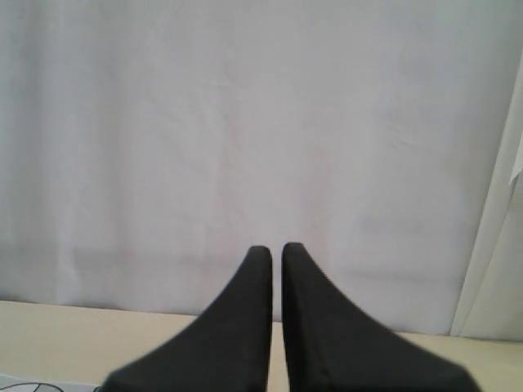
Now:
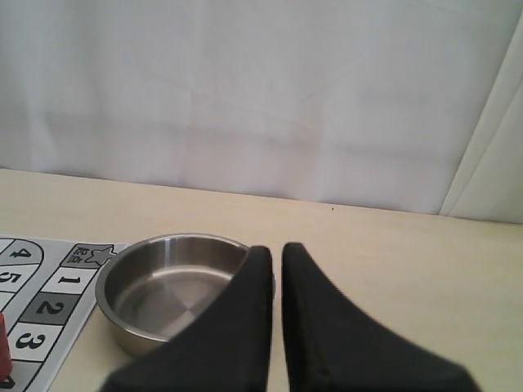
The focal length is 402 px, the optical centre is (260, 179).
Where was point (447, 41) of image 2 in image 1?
[433, 176]
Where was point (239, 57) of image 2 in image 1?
[248, 195]
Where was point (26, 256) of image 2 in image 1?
out of view
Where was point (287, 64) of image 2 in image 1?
[291, 199]
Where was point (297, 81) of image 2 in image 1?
[300, 213]
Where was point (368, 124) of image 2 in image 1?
[370, 250]
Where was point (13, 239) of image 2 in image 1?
[38, 384]
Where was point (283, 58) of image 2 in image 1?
[287, 194]
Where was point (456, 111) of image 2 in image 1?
[451, 236]
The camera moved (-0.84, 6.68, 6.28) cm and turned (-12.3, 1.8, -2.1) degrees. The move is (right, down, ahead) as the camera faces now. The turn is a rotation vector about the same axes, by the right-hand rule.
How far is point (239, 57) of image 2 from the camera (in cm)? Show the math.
Same point in image 1: (248, 195)
Lens distortion: small
Corrected for the turn = (248, 195) rotated by (12.3, -1.8, 2.1) degrees = (236, 107)
Parallax in y = 107 - 57 = 50 px
Pixels from centre = 107 - 179 = -72 px
Depth = (focal length * move down - pixels from centre * move ahead) / parallax = (402 * 6.68 - (-72) * 6.28) / 50 = (2685.36 - (-452.16)) / 50 = 3137.52 / 50 = 62.8 cm
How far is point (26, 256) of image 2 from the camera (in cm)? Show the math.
Same point in image 1: out of view, so can't triangulate
Depth by eye ~ 49.2 cm
